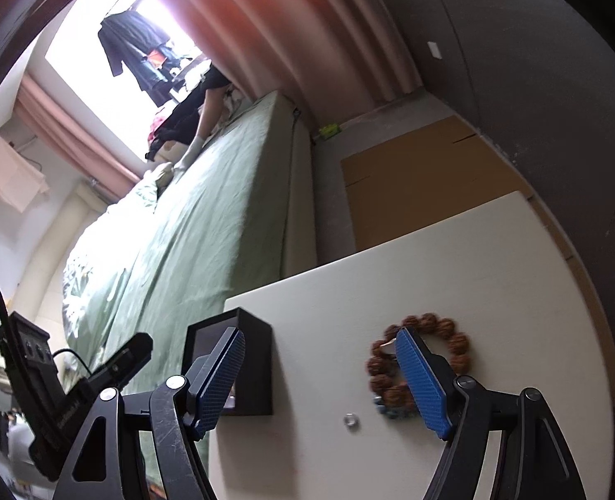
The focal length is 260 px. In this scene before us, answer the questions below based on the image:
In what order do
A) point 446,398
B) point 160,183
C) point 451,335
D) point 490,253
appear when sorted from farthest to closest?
point 160,183
point 490,253
point 451,335
point 446,398

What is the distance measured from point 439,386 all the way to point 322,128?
165.3cm

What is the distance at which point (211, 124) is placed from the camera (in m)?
1.36

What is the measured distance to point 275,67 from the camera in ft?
3.94

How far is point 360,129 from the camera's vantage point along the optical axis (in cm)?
137.4

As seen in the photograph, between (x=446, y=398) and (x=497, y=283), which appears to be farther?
(x=497, y=283)

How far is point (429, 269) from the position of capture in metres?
0.23

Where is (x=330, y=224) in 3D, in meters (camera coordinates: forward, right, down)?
(1.041, 0.093, -0.105)

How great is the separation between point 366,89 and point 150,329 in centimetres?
152.7

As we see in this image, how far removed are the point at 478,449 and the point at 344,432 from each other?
0.19m

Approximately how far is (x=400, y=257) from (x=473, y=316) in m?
0.10

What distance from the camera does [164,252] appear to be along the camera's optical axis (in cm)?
70.8

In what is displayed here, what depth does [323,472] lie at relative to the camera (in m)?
0.17

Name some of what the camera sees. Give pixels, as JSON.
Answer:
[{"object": "brown bead bracelet", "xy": [442, 332]}]

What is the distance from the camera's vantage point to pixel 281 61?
1173 mm

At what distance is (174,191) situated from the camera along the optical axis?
3.877ft

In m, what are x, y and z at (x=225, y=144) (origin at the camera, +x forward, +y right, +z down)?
(1.077, -0.385, -0.495)

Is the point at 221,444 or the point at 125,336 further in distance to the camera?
the point at 125,336
